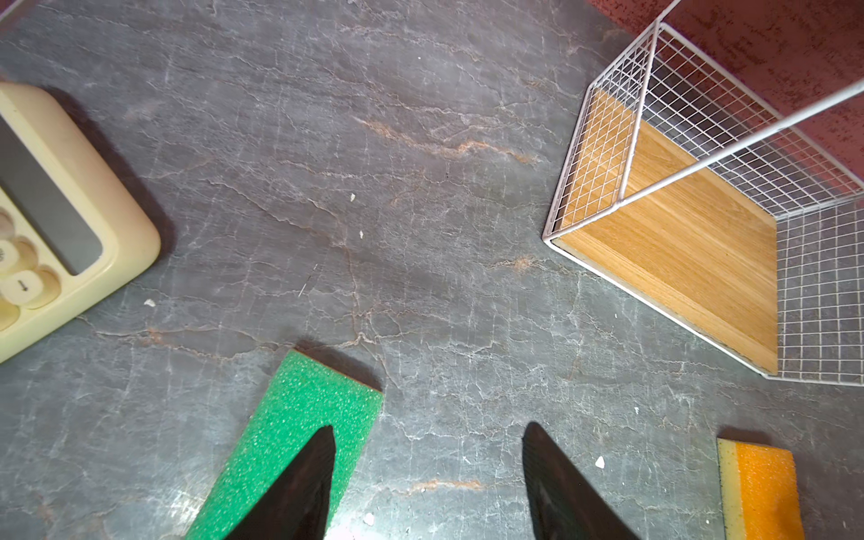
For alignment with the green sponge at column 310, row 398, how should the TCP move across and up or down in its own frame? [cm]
7.0 left, 6.2 down

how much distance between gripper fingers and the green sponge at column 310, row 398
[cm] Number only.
11.9

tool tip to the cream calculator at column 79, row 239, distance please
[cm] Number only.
21.6

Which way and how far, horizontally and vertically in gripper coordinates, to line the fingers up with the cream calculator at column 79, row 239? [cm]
19.1 left, 2.6 up

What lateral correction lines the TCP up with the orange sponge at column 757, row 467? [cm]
31.1 right

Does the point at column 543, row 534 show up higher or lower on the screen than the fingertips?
lower

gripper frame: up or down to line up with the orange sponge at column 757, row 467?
down

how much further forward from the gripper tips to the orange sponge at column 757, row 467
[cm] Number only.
11.1

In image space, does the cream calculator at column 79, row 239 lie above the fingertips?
yes

